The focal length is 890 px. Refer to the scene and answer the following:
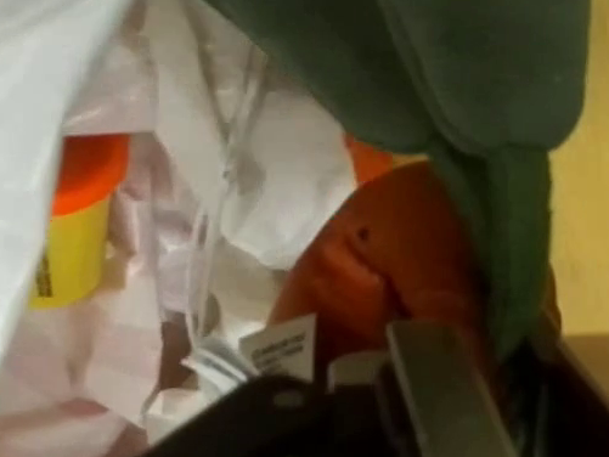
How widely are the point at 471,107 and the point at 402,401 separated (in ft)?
0.165

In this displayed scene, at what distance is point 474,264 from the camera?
147mm

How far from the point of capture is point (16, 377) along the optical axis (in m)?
0.334

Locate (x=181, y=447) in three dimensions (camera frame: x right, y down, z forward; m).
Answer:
(-0.015, 0.026, 0.108)

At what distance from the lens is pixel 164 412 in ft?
1.109

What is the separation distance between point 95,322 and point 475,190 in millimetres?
208

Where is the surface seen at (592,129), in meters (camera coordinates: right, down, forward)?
(0.101, -0.035, 0.312)

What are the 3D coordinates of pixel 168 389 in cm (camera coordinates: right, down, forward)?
(-5.2, 6.2, 34.2)

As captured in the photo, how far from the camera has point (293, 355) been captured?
145mm

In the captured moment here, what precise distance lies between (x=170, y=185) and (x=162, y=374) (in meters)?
0.089

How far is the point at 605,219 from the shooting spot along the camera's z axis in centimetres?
34.0

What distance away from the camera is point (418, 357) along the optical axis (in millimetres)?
124

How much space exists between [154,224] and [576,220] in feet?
0.521

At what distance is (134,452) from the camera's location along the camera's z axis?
369mm

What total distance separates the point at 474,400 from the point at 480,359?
25 millimetres

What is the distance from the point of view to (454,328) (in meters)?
0.136

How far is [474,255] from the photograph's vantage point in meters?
0.147
